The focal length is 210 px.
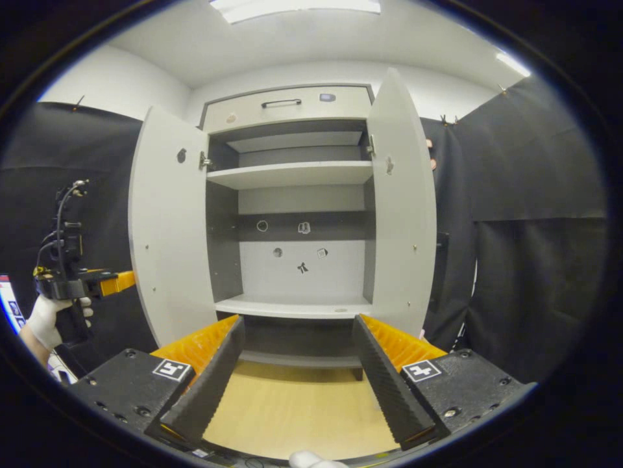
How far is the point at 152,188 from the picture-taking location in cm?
30.8

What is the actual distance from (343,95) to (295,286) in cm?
70.1

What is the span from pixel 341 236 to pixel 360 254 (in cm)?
9.4

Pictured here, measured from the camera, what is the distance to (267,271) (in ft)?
2.323

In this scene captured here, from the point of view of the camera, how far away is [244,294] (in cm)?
68.6

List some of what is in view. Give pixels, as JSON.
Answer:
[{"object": "pale wood floor", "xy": [296, 409]}, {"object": "shoe cabinet", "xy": [296, 179]}]

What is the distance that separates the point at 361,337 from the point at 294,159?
2.174 ft

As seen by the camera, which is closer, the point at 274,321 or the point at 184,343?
the point at 184,343

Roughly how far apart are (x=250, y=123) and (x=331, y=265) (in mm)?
551

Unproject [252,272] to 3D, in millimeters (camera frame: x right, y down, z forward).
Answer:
(-213, 158, 713)

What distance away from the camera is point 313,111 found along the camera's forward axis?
44.2 centimetres

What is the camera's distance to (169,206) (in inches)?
14.26

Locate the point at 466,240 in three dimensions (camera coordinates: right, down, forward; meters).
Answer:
(0.674, 0.027, 0.715)

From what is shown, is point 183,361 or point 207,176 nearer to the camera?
point 183,361

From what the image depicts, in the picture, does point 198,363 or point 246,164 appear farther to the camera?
point 246,164

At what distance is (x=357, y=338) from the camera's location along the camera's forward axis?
125 mm

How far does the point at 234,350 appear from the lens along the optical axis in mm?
107

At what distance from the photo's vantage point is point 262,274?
0.710 m
